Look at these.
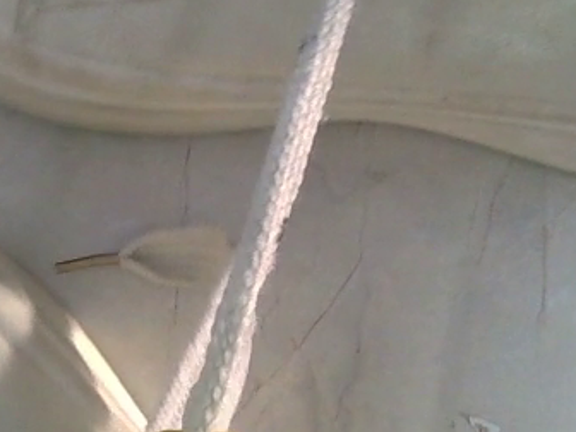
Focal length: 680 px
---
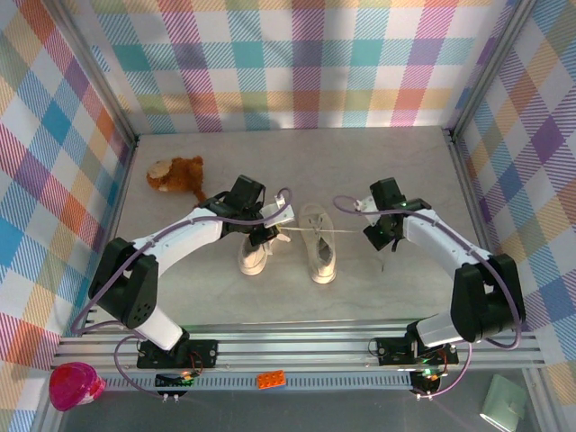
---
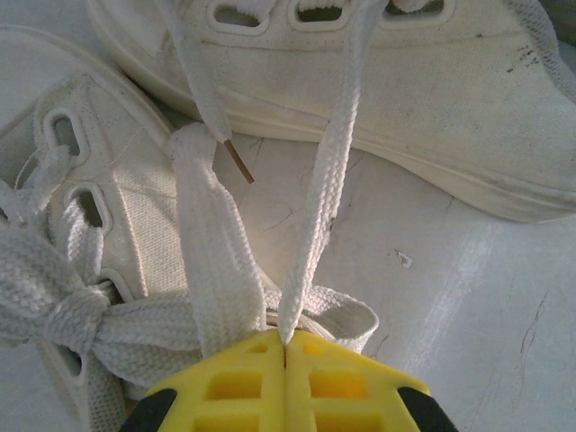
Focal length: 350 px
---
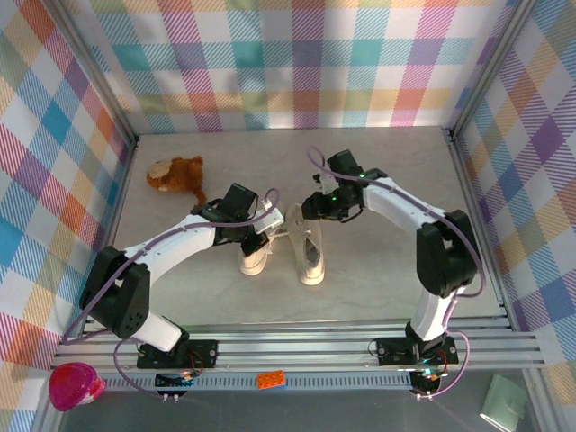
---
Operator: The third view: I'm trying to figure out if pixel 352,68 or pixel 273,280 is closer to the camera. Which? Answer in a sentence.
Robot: Pixel 352,68 is in front.
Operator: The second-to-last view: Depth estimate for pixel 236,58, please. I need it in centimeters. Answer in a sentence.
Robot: That's 13.4 centimetres.
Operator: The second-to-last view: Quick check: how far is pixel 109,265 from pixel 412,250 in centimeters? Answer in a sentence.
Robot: I'd say 13.5 centimetres.
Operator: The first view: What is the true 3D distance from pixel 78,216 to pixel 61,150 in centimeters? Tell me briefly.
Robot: Around 2.1 centimetres, point to point.
